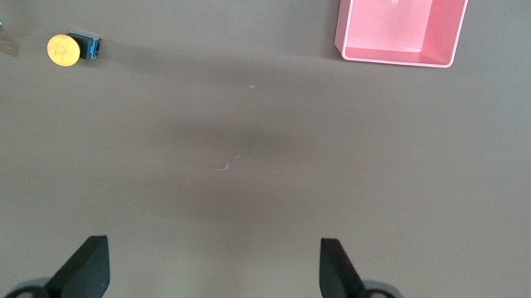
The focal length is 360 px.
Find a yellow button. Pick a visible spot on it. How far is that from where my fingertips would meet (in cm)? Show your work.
Where the fingertips would meet: at (218, 247), depth ≈ 16.4 cm
Yellow button: at (63, 47), depth ≈ 43.8 cm
Forward = object depth − fingertip depth = 43.8 − 16.4 = 27.4 cm
Right of the fingertips ≈ -20.8 cm
Down from the fingertips ≈ -14.4 cm
Straight-line distance = √(forward² + right² + down²) = √(27.4² + (-20.8)² + (-14.4)²) = 37.3 cm
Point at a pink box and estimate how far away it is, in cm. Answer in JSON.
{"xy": [399, 17], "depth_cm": 50.7}
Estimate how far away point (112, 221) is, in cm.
60.1
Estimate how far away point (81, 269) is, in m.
0.123
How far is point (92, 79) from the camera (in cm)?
52.8
